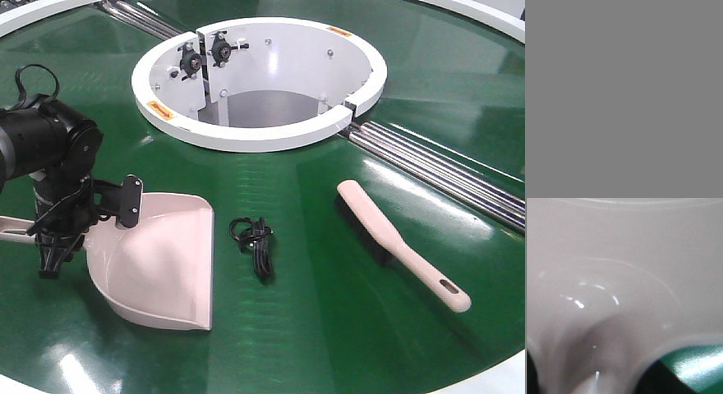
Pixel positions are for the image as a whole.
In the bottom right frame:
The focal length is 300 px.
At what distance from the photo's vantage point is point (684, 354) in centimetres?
19.6

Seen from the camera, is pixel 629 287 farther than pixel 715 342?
No

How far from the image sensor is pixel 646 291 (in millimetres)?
120

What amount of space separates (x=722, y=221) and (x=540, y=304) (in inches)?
3.09

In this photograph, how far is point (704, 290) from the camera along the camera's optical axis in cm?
12.1

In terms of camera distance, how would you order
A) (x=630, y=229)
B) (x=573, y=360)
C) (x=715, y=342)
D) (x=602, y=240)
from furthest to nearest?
1. (x=715, y=342)
2. (x=602, y=240)
3. (x=630, y=229)
4. (x=573, y=360)

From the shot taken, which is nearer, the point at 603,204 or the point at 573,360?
the point at 573,360

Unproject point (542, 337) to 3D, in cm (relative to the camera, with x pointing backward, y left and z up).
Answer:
(-11.3, 3.2, -1.6)

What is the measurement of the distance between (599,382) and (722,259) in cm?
6.7

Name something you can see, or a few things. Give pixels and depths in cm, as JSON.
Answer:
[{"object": "pink dustpan", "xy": [595, 253], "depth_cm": 14.9}]

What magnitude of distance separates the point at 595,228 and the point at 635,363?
7.3cm

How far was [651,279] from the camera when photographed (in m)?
0.12

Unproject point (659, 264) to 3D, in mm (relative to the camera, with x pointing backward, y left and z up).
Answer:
(-121, -14, 13)

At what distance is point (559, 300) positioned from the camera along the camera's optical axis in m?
0.12

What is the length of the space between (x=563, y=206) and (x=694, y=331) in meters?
0.09

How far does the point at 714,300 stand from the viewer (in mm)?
120

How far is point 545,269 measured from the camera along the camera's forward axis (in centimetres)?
11.7

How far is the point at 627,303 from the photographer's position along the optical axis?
11.8 cm
